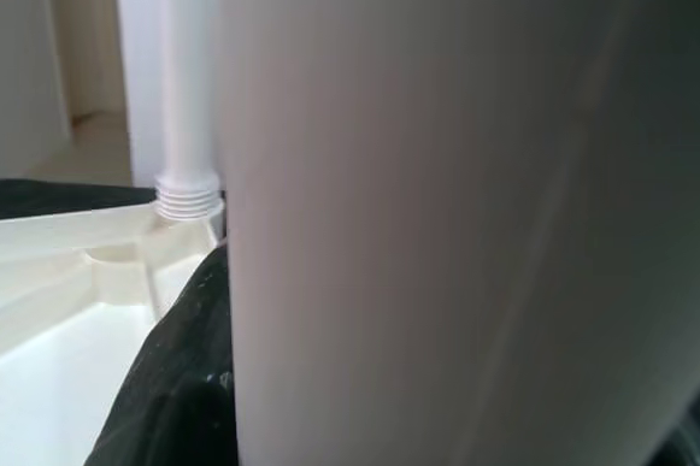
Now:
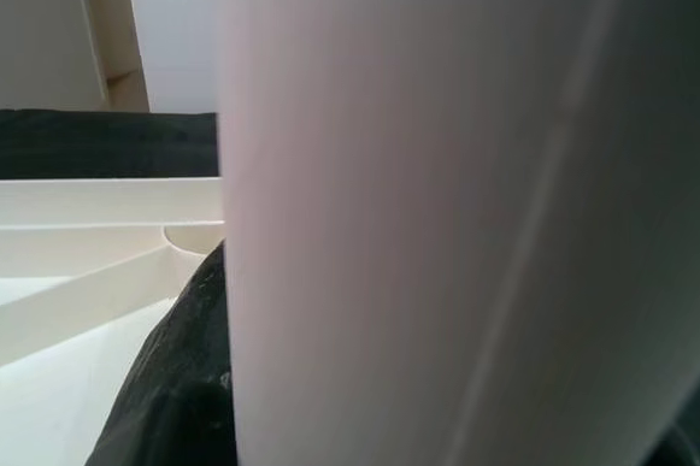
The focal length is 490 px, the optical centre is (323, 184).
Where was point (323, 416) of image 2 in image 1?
out of view
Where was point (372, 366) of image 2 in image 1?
out of view
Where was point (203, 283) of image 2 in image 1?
on the gripper
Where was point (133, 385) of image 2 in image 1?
on the gripper
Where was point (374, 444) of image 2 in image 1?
out of view
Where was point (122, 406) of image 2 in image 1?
on the gripper
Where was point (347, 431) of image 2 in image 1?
out of view
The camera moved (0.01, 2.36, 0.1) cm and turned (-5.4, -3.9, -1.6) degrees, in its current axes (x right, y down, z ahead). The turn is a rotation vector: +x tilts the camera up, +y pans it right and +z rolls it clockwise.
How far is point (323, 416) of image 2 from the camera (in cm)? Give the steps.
Same point in image 1: out of view, so can't triangulate
Estimated depth ≈ 6.7 cm
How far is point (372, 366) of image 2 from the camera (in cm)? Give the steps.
Same point in image 1: out of view, so can't triangulate
Estimated depth ≈ 6.5 cm
